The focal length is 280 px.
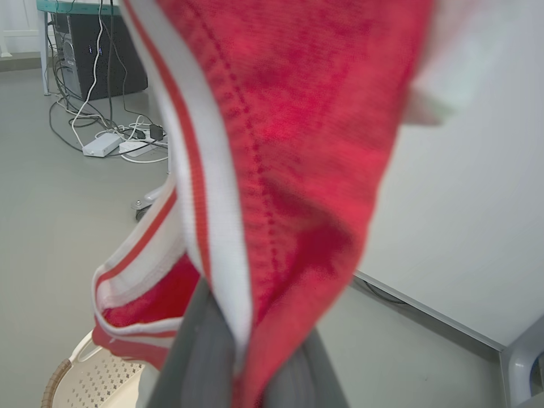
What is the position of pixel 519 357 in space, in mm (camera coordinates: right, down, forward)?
(501, 311, 570)

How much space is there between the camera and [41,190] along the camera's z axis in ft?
2.741

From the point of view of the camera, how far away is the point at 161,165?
1106mm

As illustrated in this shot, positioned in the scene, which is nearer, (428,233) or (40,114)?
(428,233)

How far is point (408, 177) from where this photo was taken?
553 mm

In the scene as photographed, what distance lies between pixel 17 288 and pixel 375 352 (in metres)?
0.803

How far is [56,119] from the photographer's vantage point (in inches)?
50.00

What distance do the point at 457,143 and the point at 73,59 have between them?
1.619 m

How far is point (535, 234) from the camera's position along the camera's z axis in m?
0.488

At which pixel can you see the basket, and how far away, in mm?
[83,379], 373 mm

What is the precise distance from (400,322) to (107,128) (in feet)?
4.609

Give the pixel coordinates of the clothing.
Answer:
(287, 141)

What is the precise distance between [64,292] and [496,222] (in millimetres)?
878

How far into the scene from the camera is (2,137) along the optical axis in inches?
41.43

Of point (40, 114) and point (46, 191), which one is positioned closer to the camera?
point (46, 191)

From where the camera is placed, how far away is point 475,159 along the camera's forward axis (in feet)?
1.598

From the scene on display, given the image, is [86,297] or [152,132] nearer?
[86,297]

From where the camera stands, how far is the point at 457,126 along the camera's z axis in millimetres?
480

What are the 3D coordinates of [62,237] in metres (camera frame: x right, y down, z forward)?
(-0.567, 0.091, 0.699)

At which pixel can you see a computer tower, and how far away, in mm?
[105, 49], 1359 mm
